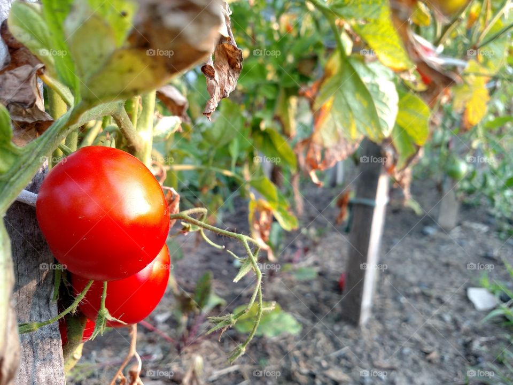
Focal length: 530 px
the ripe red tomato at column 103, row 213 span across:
0.065 m
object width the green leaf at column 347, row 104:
0.056 m
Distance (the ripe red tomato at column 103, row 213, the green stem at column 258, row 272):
0.088 m
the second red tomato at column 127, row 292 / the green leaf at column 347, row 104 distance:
0.307 m
